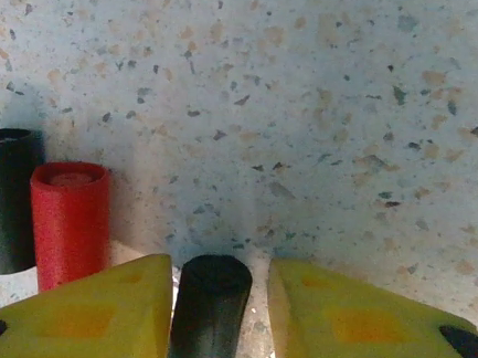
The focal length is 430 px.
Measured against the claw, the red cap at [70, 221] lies left.
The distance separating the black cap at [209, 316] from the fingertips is 1.1 centimeters.
